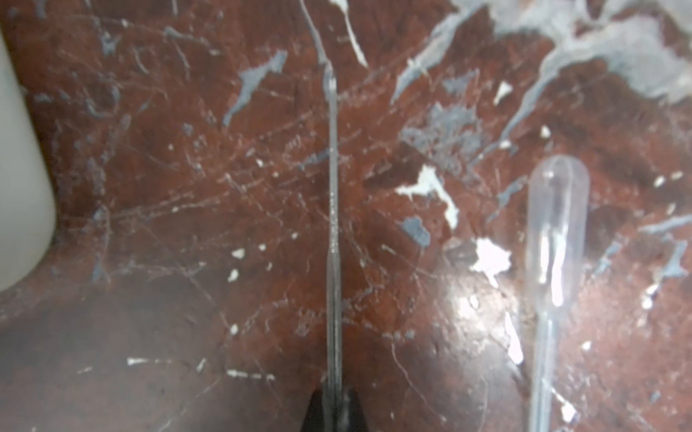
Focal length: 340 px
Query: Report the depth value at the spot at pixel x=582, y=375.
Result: ~9.4 centimeters
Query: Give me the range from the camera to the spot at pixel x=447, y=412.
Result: ~9.7 centimeters
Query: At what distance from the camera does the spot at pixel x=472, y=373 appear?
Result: ~9.5 centimeters
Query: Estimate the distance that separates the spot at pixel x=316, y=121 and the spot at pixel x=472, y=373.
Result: ~7.5 centimeters
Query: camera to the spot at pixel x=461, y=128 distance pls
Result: ~8.4 centimeters
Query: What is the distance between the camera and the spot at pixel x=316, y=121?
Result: ~8.5 centimeters
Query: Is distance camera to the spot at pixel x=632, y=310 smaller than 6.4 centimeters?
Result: no
